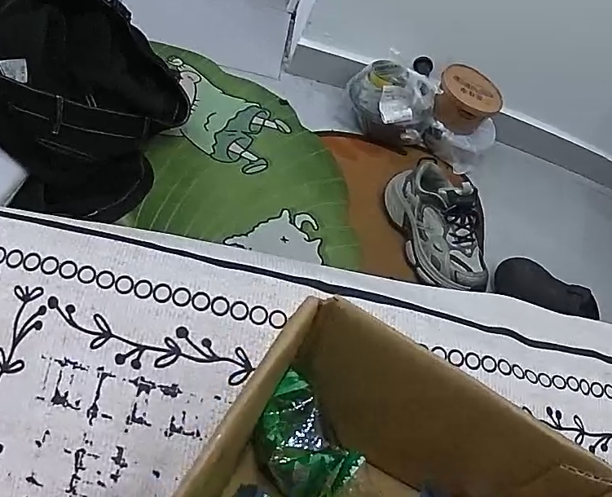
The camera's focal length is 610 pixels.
From the lens, point (351, 175) is about 110 cm away.
The distance separating the patterned cloth near (63, 397) and the black bag near (63, 80) is roughly 67 cm.
The camera sees the cardboard box near (432, 413) at a depth of 24 cm.
The scene depth at the sneaker near (442, 217) is 97 cm.
Out of the black bag near (63, 80) and point (508, 283), the one further from the camera is point (508, 283).
Looking through the camera, the patterned cloth near (63, 397) is about 27 cm away.
